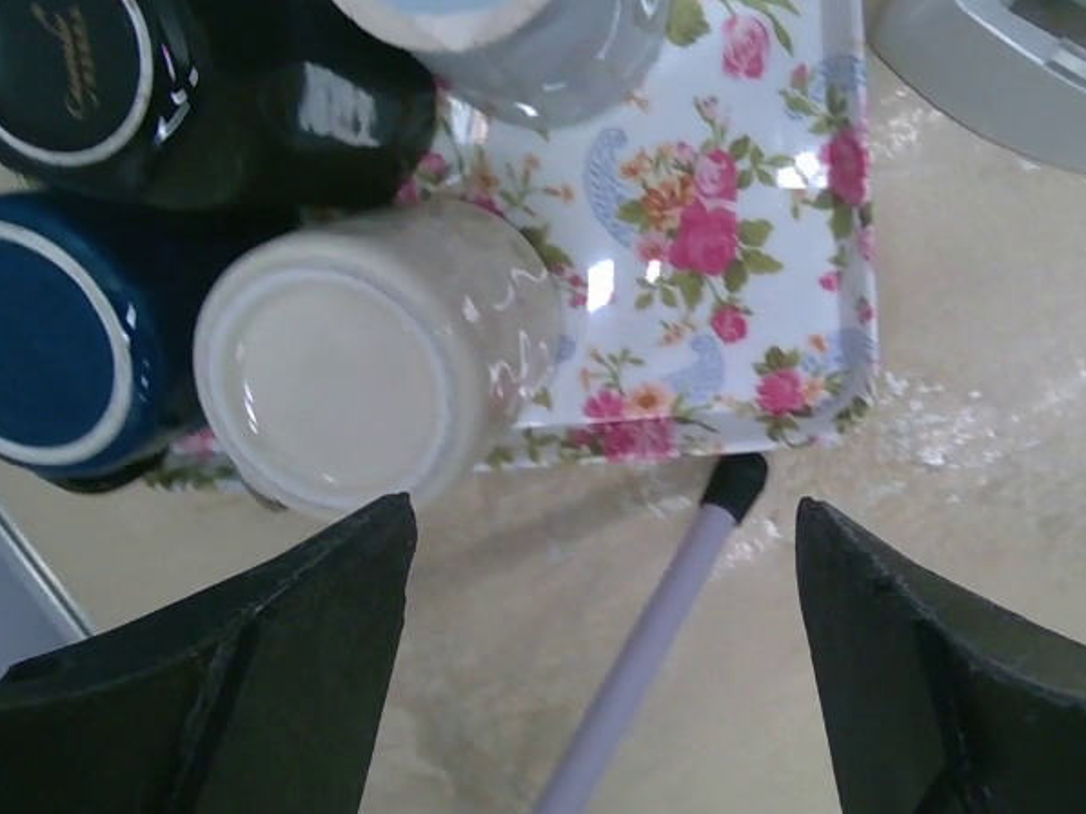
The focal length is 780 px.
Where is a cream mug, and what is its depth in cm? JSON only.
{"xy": [345, 351], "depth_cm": 20.4}
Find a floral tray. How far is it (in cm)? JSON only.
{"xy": [716, 249], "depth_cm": 27.0}
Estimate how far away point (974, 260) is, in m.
0.263
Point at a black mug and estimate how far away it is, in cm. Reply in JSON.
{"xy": [73, 51], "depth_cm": 16.3}
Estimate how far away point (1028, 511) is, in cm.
28.7
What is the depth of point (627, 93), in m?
0.254
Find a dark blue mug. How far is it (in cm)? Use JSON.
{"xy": [19, 333], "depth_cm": 21.6}
